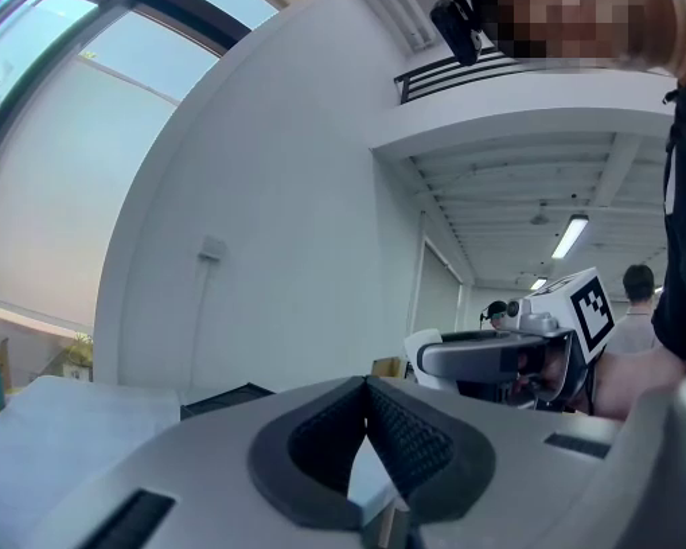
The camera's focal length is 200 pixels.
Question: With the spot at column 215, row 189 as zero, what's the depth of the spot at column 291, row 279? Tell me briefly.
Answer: 30.1 cm.

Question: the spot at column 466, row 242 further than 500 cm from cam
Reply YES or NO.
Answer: NO

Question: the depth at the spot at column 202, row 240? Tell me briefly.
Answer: Around 73.7 cm.

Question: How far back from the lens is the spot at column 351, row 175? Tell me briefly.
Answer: Around 144.4 cm.

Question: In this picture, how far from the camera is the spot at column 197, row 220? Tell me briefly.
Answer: Depth: 71.7 cm.

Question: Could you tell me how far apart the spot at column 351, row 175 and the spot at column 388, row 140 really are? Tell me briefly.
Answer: 57.2 cm or so.

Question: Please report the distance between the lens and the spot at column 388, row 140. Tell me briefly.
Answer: 158.9 cm, roughly.

